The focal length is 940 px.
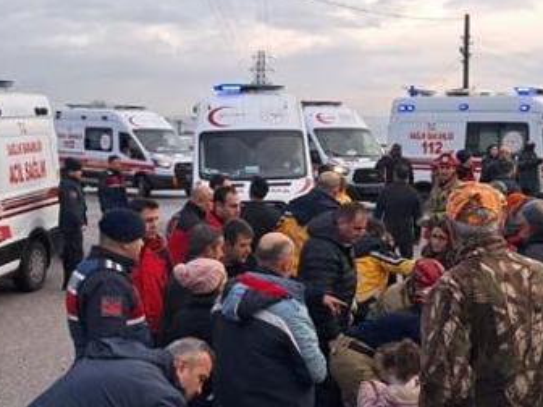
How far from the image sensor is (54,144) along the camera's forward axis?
13.5m

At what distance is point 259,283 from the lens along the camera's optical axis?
4539 mm

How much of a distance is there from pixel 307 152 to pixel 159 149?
13.0 metres

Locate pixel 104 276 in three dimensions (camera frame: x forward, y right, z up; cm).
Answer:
(500, -87, -38)

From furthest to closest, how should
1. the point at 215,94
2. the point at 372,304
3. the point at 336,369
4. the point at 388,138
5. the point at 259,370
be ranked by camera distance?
the point at 388,138 > the point at 215,94 > the point at 372,304 > the point at 336,369 > the point at 259,370

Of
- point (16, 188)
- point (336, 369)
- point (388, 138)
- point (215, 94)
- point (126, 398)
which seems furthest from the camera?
point (388, 138)

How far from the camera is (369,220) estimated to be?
701cm

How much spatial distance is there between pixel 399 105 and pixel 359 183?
9.37 ft

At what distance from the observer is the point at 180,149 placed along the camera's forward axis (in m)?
27.9

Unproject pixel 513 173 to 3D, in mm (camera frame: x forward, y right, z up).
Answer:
(16178, 4226, 522)

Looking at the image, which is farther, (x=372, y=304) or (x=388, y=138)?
(x=388, y=138)

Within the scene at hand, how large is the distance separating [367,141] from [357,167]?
1.90 meters

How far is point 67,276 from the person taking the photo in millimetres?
12451

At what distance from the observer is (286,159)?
14.7 m

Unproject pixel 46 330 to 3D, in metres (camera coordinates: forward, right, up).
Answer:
(10.44, -2.43, -1.37)

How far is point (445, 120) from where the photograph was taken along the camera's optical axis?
2199 centimetres

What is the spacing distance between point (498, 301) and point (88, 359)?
1462 millimetres

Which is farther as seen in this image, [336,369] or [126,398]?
[336,369]

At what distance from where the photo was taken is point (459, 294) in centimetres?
325

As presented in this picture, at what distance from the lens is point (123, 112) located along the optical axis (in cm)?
2778

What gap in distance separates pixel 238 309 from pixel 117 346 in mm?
1129

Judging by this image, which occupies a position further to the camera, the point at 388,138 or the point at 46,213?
the point at 388,138

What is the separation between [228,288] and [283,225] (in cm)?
346
